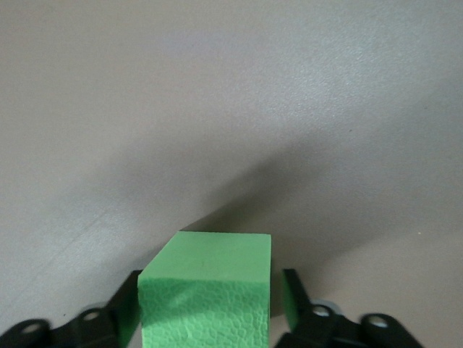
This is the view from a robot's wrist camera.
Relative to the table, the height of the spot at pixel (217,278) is 6.0cm.
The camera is 17.2cm above the table.
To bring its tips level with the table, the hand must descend 2.1cm.
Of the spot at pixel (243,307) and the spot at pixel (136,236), the spot at pixel (136,236) is lower.
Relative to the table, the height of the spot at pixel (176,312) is 6.3cm.
